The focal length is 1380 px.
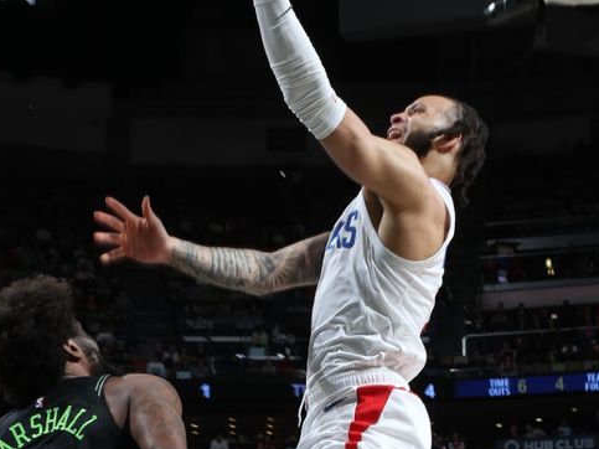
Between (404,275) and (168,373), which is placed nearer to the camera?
(404,275)

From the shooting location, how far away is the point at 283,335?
27248mm

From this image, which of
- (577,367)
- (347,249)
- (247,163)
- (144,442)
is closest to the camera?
(144,442)

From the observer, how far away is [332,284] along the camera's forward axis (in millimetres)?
4334

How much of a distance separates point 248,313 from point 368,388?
24.1 metres

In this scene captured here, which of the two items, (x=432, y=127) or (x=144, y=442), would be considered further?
(x=432, y=127)

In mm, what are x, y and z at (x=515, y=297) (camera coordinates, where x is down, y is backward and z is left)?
(1516, -28782, -4508)

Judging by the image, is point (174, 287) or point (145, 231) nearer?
point (145, 231)

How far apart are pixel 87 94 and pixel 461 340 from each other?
1023 cm

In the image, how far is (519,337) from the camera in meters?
26.4

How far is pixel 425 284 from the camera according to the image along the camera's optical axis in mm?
4289

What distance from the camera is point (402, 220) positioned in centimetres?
414

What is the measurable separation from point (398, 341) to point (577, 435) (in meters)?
20.9

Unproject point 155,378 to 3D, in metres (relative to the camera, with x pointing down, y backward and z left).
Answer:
(0.42, -3.79, 0.39)

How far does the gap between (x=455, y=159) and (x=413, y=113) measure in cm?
21

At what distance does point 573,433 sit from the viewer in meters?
24.9

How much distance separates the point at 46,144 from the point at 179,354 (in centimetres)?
680

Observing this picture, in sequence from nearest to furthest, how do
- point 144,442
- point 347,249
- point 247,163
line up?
point 144,442 → point 347,249 → point 247,163

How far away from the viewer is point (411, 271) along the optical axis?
4225 millimetres

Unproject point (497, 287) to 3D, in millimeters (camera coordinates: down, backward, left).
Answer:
(1304, -28686, -4130)

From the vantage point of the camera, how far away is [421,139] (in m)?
4.48

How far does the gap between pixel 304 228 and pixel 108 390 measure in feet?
85.8

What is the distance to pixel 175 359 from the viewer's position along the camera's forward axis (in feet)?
85.0
